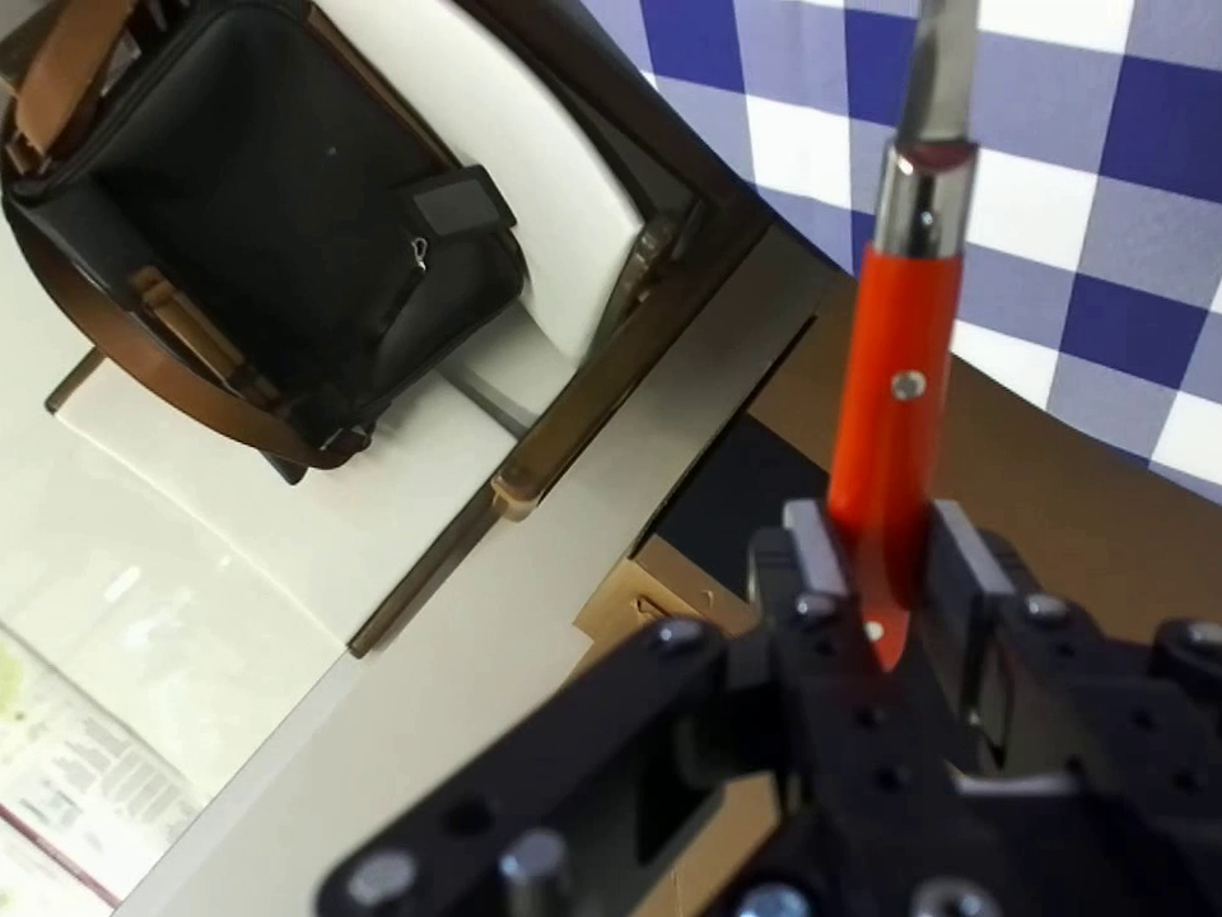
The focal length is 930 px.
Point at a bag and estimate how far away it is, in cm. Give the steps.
Location: (271, 252)
Edge pixels: (96, 347), (368, 68)
Span in pixels = √((368 - 96)² + (347 - 68)²) = 390 px
Physical span ≈ 33.4 cm
Depth = focal length · physical span / span in pixels = 930 · 33.4 / 390 = 79.6 cm
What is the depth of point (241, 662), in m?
1.080
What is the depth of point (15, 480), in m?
1.090
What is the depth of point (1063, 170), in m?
0.302
